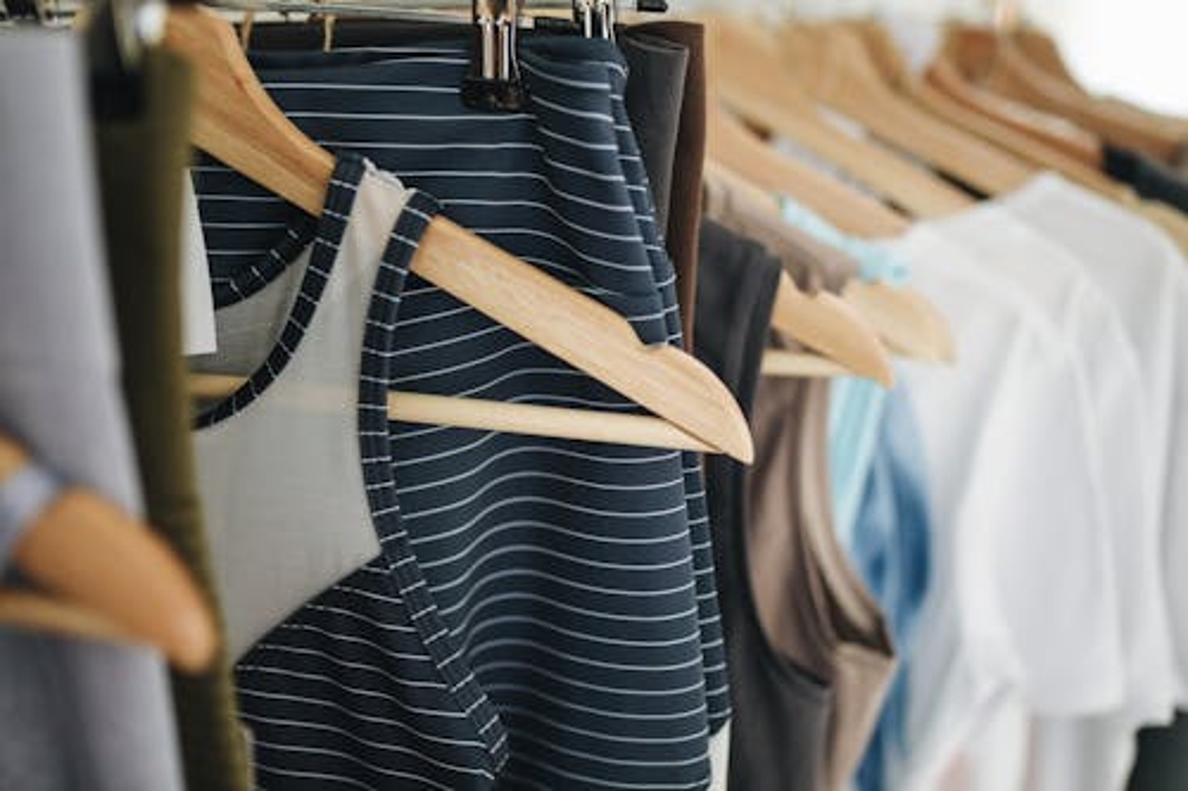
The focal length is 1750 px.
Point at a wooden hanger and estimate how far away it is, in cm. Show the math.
Pixel: (975, 112)
Edges: (849, 24), (1120, 198)
Apparent size = sqrt((1120 - 849)^2 + (198 - 24)^2) = 322 px
True size ≈ 22.0 cm
Depth = focal length * true size / apparent size = 1750 * 22.0 / 322 = 119.6 cm
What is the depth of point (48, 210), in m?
0.461
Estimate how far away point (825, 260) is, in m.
0.847
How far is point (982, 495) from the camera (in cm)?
92.5
